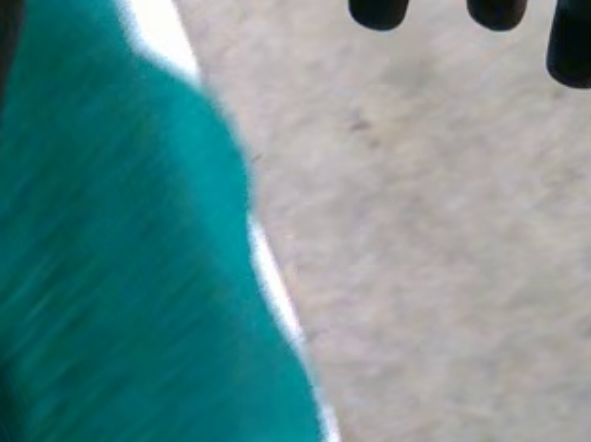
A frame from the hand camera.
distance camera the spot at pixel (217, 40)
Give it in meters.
Roughly 0.628 meters from the viewpoint.

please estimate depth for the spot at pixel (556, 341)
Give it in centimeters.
It's roughly 51.5 centimeters from the lens.

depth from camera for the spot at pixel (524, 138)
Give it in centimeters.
Depth: 53.3 centimeters.

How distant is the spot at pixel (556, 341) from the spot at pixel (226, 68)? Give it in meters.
Somewhere around 0.338 meters.

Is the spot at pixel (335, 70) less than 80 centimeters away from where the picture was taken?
yes

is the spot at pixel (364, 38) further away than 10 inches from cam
yes

